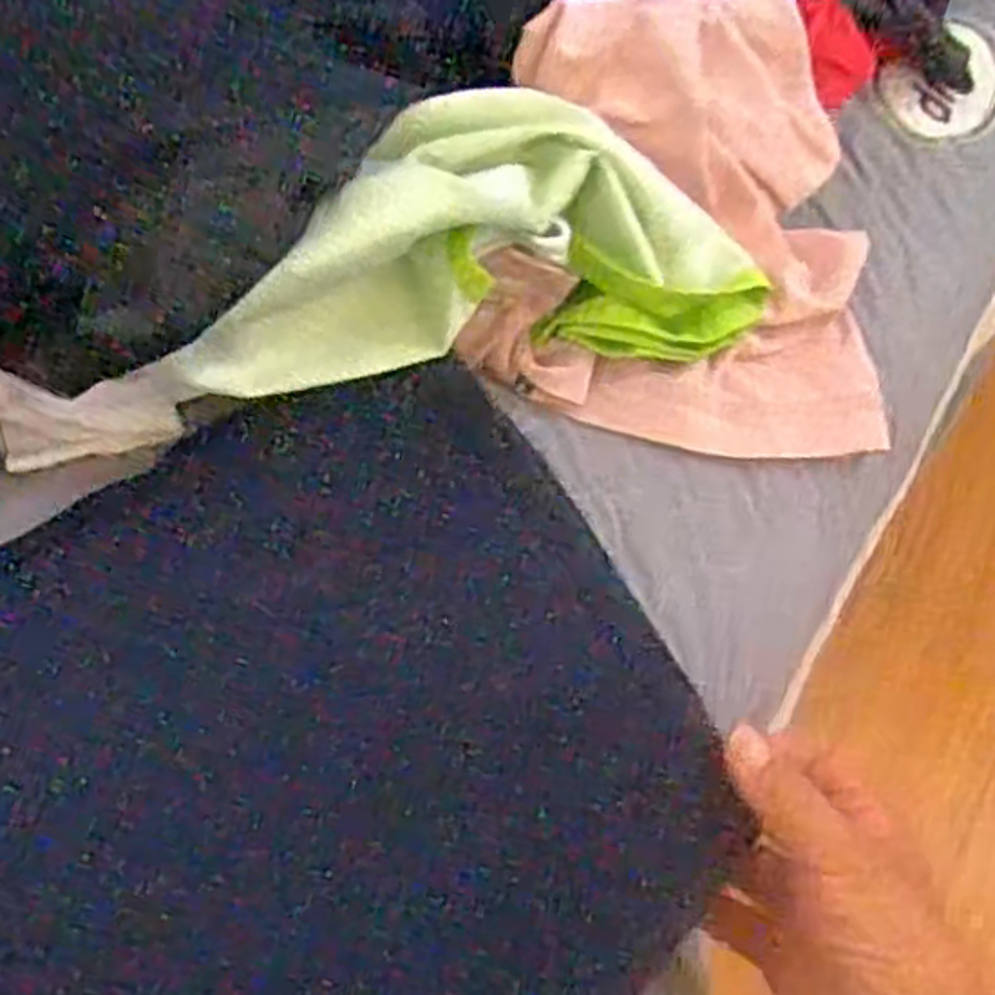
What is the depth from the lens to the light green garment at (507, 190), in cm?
41.7
